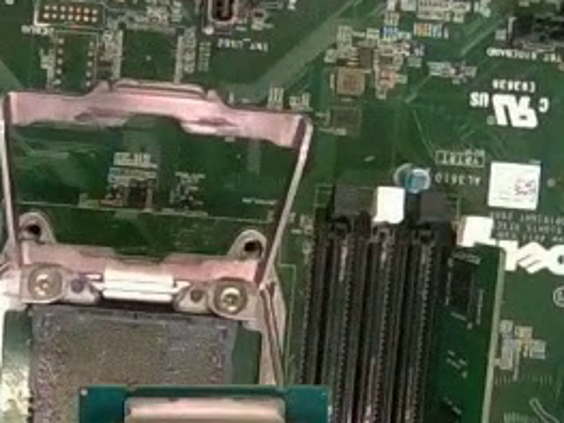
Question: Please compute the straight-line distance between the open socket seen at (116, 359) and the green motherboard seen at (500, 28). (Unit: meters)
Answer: 0.130

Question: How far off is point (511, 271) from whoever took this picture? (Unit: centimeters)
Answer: 23.3

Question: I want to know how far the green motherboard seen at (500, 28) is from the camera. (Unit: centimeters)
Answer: 22.8

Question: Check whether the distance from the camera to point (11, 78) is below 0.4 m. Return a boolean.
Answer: True

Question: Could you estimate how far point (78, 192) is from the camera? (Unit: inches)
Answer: 8.4

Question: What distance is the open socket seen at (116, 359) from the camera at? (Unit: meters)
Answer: 0.213

